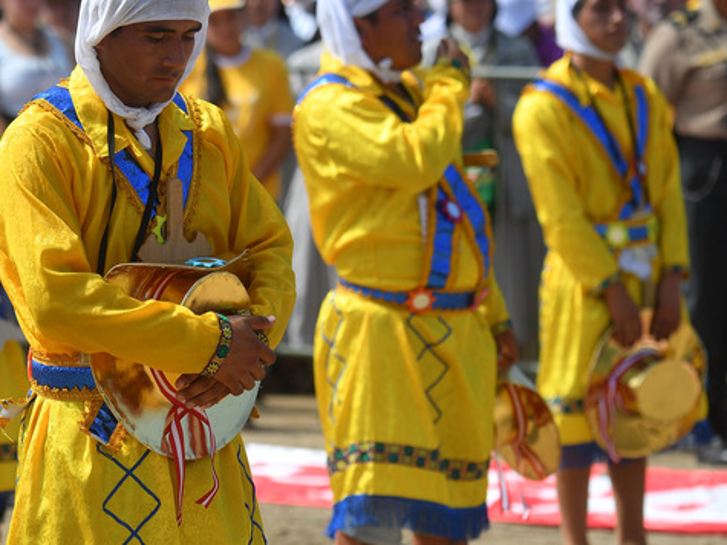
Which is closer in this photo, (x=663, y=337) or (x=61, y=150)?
(x=61, y=150)

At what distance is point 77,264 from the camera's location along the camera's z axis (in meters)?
7.69

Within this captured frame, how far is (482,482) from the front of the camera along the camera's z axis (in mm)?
11289

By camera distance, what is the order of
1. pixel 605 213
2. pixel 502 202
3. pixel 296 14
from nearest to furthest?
pixel 605 213, pixel 502 202, pixel 296 14

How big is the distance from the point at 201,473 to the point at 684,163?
11091mm

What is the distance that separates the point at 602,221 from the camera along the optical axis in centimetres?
1372

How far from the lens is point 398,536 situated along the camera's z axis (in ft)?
36.4

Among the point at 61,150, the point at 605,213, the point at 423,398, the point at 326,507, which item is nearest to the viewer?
the point at 61,150

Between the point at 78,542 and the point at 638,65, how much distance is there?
488 inches

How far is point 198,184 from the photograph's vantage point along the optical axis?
833 cm

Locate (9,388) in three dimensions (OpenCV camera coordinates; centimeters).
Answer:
(-110, 36, 1182)

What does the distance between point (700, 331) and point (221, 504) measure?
10.9 meters

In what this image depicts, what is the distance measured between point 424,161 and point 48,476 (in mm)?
3028

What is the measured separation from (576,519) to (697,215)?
5054 mm

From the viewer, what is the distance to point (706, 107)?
60.9 feet

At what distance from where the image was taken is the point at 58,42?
22.3m

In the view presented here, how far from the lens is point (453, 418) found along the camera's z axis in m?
11.1

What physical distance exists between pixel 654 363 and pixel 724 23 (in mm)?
5110

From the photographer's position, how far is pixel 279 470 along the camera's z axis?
18520mm

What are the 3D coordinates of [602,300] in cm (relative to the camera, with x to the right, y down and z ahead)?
(86, 10, 1375)

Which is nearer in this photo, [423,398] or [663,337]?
[423,398]

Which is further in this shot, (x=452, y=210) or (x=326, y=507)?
(x=326, y=507)

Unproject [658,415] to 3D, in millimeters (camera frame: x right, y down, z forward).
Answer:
(1051, 510, 13631)
